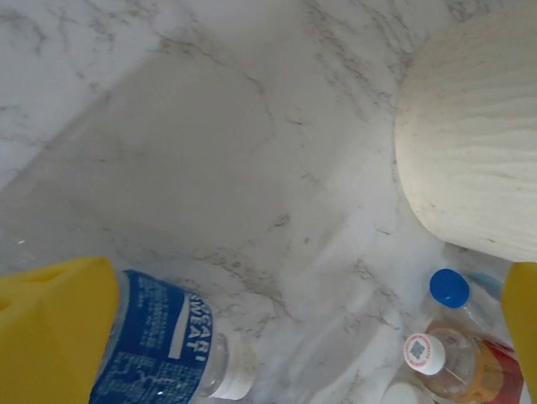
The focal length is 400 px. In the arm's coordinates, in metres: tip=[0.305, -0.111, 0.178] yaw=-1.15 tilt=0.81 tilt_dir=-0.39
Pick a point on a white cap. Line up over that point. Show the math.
White cap: pixel (238, 371)
Going straight down, the gripper lands at: (132, 206)
Error right in the picture: about 0.045 m
Error up in the picture: about -0.088 m
Picture right, in the arm's axes = (cos(yaw), sin(yaw)) = (cos(-1.15), sin(-1.15)) = (0.408, -0.913)
Picture up, in the arm's axes = (-sin(yaw), cos(yaw)) = (0.913, 0.408)
Move = error right * picture right + error up * picture up = 0.045 * (0.408, -0.913) + (-0.088) * (0.913, 0.408) = (-0.062, -0.077) m
Goal = tip + move = (0.305, -0.111) + (-0.062, -0.077) = (0.243, -0.188) m
Length of the move = sqrt((-0.062)^2 + (-0.077)^2) = 0.099 m
Lined up before the move (within 0.02 m)? 0.099 >= 0.02, so no
